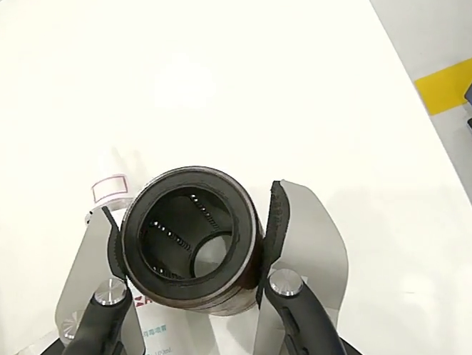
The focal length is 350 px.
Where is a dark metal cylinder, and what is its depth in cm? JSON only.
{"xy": [168, 220], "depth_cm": 12.5}
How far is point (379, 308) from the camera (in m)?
0.16
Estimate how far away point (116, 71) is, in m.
0.25
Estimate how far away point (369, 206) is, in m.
0.17
